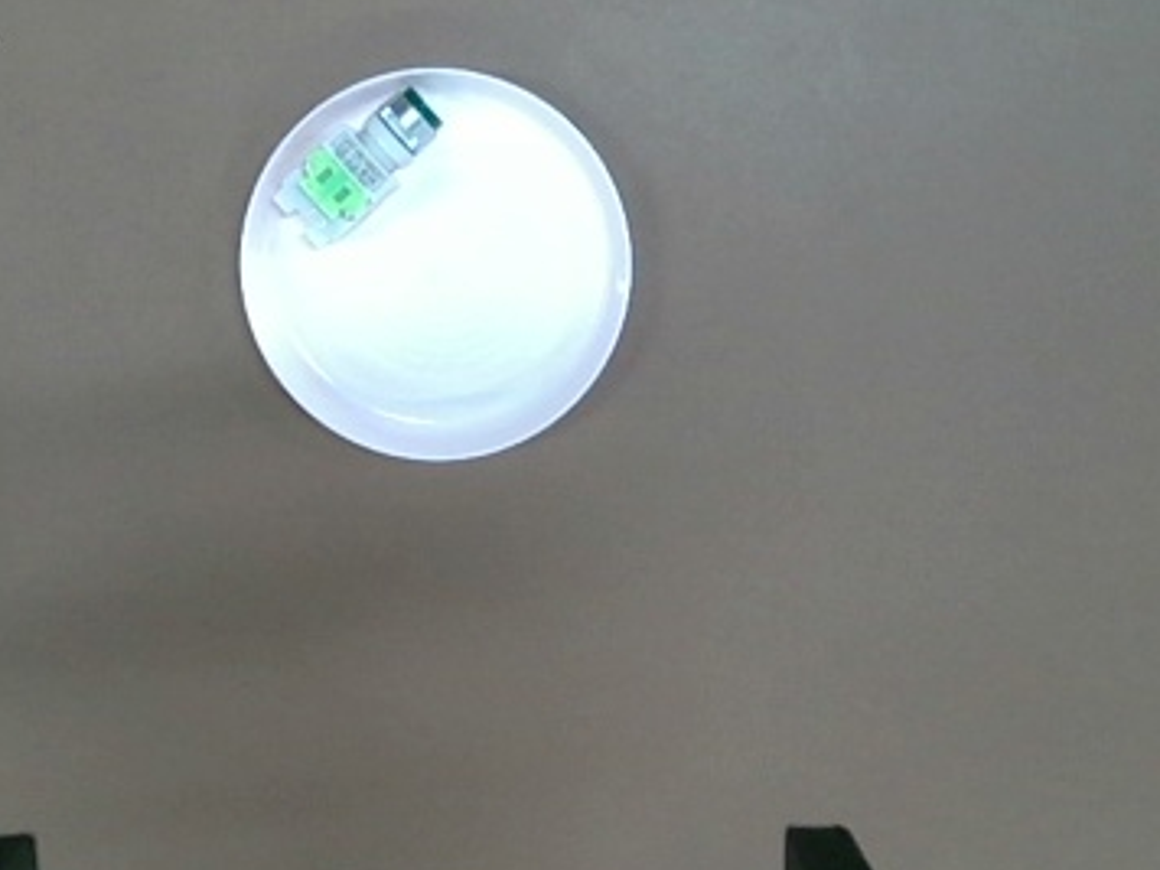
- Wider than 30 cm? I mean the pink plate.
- No.
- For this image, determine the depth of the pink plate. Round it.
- 61 cm.
